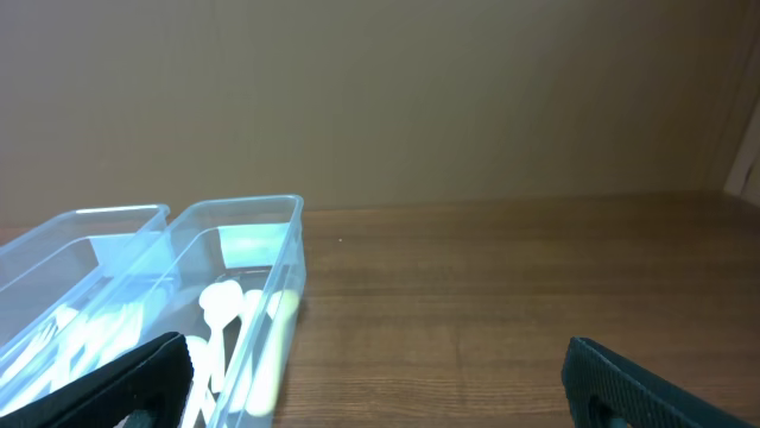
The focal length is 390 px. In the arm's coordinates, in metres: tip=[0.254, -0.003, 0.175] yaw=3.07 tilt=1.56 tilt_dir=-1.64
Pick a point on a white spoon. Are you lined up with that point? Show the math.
White spoon: pixel (220, 301)
Where the gripper would land, going straight down: below the picture
Gap right in the picture ≈ -0.175 m
Gap up in the picture ≈ 0.251 m
Picture right, in the arm's axes = (cos(yaw), sin(yaw)) = (cos(3.07), sin(3.07)) = (-0.997, 0.072)
Picture up, in the arm's axes = (-sin(yaw), cos(yaw)) = (-0.072, -0.997)
Move = gap right · picture right + gap up · picture up = -0.175 · (-0.997, 0.072) + 0.251 · (-0.072, -0.997) = (0.156, -0.263) m
Goal = tip + move = (0.254, -0.003) + (0.156, -0.263) = (0.410, -0.266) m
Distance to move = √(0.156² + (-0.263)²) = 0.306 m
Lined up (within 0.02 m)? 0.306 ≥ 0.02, so no
